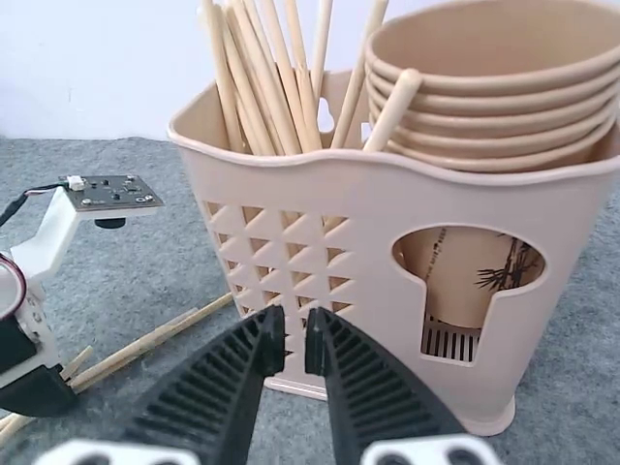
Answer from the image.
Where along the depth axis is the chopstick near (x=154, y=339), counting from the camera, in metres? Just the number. 0.284
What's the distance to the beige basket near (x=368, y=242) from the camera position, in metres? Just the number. 0.159
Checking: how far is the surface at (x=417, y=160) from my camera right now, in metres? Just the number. 0.134
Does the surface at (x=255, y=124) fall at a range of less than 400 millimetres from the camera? Yep.
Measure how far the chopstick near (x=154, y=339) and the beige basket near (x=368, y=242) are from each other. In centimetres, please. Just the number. 18.9
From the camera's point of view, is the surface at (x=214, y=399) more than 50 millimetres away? Yep.
